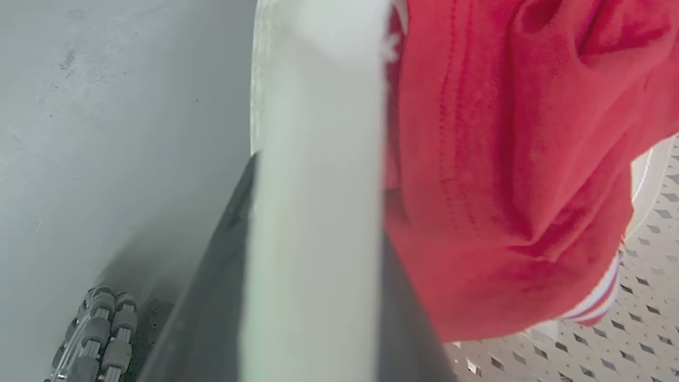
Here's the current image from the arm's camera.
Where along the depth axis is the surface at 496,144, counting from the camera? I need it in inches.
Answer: 5.5 inches
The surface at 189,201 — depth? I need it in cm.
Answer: 45.5 centimetres
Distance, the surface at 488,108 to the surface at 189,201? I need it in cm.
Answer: 37.6 centimetres
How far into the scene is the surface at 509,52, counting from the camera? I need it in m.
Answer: 0.137 metres
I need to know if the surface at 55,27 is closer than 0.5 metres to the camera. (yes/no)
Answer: yes
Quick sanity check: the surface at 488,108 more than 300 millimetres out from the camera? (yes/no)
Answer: no
